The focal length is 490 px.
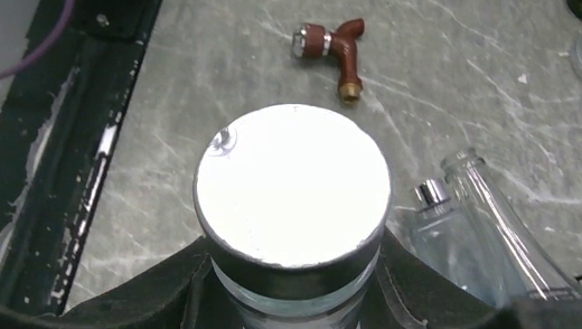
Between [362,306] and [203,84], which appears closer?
[362,306]

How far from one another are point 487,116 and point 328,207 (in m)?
0.509

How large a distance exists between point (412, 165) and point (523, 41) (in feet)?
0.742

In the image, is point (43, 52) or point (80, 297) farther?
point (43, 52)

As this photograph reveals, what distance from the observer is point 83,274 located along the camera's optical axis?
1.500 feet

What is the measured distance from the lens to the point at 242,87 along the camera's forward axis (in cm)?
53.5

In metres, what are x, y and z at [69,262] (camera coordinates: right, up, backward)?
(-0.203, -0.090, -0.460)

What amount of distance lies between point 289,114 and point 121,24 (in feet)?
1.709

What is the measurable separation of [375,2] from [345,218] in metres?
0.559

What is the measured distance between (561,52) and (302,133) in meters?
0.604

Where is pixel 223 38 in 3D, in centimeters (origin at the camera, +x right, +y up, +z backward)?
(-7.6, 14.3, -55.8)

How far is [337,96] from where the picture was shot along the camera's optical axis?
536 mm

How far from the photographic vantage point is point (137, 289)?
0.283ft

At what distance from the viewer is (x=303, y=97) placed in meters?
0.534

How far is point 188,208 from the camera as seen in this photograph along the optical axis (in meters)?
0.484

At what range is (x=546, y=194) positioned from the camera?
50.3 cm

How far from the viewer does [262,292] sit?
0.273 ft

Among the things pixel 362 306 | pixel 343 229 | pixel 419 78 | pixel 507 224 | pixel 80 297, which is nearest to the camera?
pixel 343 229

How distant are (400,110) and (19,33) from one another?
1.396ft

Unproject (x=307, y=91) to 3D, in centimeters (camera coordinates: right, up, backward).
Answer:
(1.8, 8.1, -53.7)

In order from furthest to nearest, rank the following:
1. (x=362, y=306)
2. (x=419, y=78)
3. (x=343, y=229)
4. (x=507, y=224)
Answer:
(x=419, y=78)
(x=507, y=224)
(x=362, y=306)
(x=343, y=229)

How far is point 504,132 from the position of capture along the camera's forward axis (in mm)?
528

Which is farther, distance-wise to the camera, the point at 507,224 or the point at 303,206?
the point at 507,224
